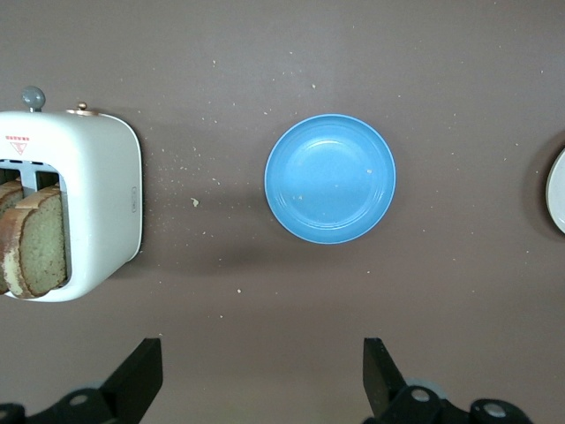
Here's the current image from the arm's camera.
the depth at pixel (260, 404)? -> It's roughly 25.4 inches from the lens.
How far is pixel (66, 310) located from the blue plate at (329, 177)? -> The distance is about 19.8 inches.
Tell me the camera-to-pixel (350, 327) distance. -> The camera is 24.0 inches from pixel (350, 327).
